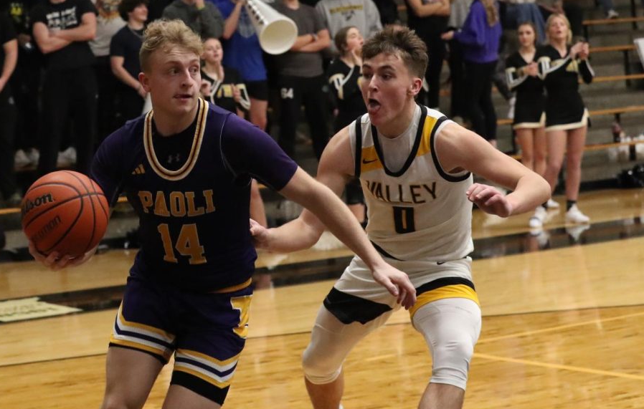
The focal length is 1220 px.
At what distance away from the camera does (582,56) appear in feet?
40.1

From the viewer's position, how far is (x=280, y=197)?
42.5ft

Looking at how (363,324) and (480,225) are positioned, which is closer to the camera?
(363,324)

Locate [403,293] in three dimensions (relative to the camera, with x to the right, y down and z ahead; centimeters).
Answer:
(28, 31, 426)

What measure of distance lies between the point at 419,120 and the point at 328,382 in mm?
1196

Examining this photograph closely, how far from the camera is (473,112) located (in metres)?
13.5

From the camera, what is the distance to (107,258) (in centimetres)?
1132

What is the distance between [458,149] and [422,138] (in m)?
0.17

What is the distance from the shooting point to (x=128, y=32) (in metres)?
11.2

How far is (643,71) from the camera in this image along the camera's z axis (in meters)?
17.2

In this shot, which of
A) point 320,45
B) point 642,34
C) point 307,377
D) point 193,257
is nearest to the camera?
point 193,257

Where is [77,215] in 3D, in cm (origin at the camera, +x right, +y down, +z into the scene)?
(-85, 4, 420)

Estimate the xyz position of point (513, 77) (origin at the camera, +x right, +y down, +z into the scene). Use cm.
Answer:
(195, -130, 1244)

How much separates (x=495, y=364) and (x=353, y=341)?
189 cm

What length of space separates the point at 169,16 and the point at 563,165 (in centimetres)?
636

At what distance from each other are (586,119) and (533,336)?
524cm

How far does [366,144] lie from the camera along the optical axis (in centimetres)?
500

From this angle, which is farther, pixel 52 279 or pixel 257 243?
pixel 52 279

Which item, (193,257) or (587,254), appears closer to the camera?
(193,257)

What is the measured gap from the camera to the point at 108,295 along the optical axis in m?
9.44

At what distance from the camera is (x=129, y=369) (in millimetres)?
4256

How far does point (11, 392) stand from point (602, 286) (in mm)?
4445

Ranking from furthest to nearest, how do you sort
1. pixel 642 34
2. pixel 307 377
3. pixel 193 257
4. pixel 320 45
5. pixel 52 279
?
pixel 642 34, pixel 320 45, pixel 52 279, pixel 307 377, pixel 193 257
